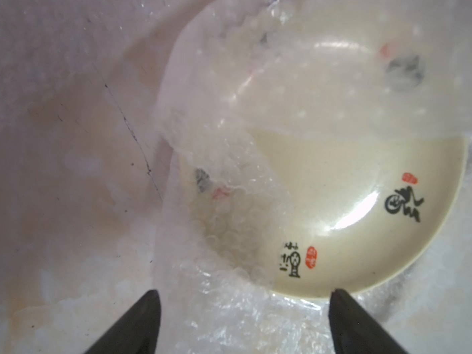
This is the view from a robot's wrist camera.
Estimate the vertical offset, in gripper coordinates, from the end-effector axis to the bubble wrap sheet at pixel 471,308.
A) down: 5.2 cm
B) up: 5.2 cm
A) down: 5.2 cm

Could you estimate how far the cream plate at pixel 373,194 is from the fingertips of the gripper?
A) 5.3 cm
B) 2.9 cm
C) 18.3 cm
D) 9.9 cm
D) 9.9 cm

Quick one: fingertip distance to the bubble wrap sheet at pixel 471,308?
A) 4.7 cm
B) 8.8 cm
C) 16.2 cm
C) 16.2 cm

